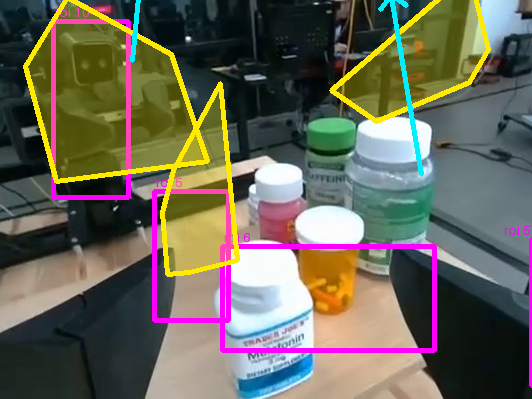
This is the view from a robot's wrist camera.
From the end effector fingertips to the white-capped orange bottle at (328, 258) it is 13 cm.
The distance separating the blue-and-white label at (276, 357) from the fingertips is 11 cm.
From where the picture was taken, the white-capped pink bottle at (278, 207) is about 29 cm away.
